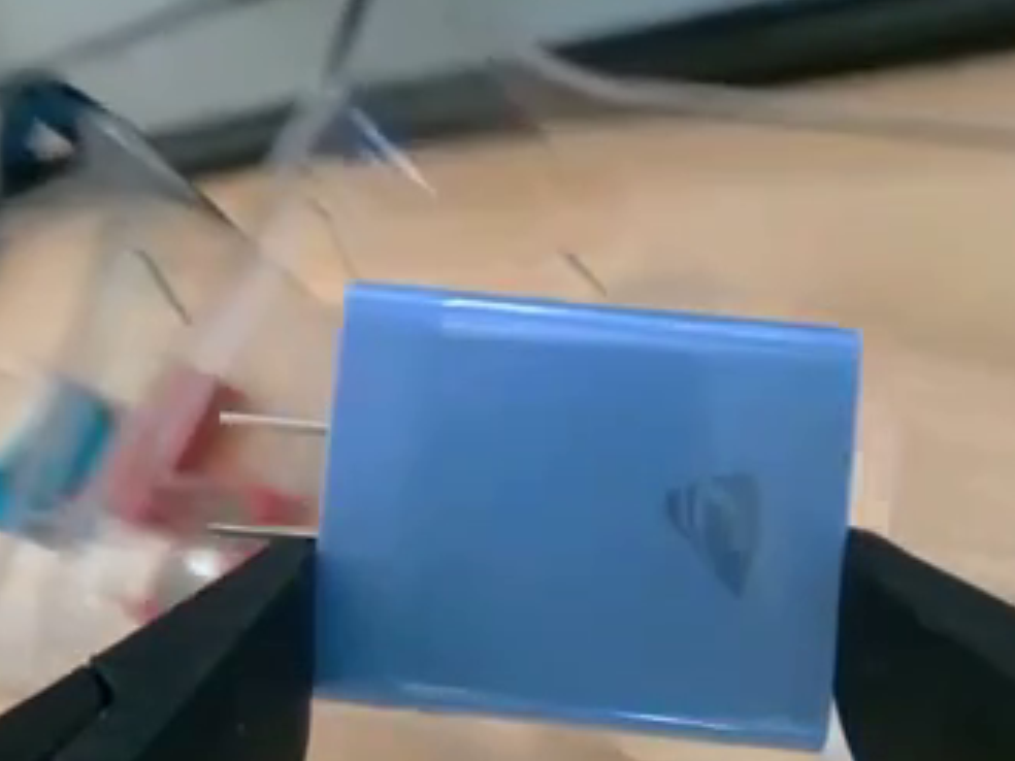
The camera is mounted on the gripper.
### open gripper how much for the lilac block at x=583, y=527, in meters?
0.053 m

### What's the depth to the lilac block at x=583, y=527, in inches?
4.1 in

